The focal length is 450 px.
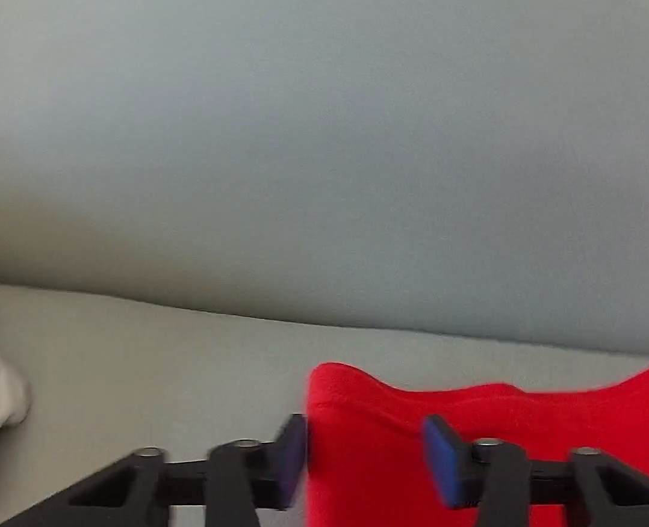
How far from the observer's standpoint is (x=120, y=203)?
23.8 cm

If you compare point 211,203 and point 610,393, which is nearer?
point 610,393

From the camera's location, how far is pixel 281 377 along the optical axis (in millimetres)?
193

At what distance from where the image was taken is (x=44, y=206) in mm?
247

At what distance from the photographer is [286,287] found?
0.765ft

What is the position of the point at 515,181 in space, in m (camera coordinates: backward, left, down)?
(-0.204, -0.093, -0.042)

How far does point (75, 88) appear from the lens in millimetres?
228

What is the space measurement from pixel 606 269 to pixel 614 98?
0.093 metres

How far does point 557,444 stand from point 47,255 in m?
0.305

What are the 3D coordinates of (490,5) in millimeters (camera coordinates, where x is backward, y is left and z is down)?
(-187, -78, -133)

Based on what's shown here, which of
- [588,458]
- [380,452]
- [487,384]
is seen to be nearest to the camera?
[588,458]

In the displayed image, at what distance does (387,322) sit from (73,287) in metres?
0.197

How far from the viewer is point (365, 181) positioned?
21.6cm

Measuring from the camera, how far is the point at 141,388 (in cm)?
18.4

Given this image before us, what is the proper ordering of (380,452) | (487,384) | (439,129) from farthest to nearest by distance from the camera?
(439,129), (487,384), (380,452)

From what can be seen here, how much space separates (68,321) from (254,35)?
7.01 inches

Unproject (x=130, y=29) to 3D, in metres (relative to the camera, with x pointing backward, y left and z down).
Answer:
(-0.215, 0.113, -0.136)

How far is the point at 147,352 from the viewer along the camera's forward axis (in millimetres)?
201

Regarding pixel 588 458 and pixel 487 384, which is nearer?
pixel 588 458

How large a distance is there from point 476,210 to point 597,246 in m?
0.070

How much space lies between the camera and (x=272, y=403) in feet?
0.593

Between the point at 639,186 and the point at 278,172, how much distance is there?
0.190 m
